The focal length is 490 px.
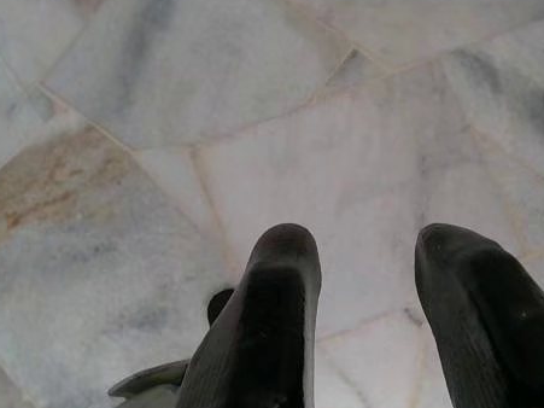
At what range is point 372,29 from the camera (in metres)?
0.706

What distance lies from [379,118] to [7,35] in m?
0.546

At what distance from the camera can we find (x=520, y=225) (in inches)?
25.65

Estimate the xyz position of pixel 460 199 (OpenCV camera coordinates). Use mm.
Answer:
(264, -6, 662)

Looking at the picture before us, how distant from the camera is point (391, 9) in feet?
2.326

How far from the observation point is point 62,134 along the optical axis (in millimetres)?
715

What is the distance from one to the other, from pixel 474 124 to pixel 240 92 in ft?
1.108

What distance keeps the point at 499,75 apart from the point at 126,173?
553 millimetres

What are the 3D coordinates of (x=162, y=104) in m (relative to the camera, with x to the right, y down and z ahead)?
(-0.153, -0.141, 0.709)

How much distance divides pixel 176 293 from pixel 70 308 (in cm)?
14.5

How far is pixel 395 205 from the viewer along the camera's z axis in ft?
2.193

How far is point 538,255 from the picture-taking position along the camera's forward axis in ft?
2.114

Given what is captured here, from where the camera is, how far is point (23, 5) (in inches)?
29.17

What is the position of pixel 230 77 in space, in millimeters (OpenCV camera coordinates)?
(-57, -180, 708)

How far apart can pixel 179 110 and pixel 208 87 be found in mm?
52

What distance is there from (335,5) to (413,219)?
1.092 feet

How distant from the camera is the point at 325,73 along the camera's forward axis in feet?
2.299

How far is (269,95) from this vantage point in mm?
701
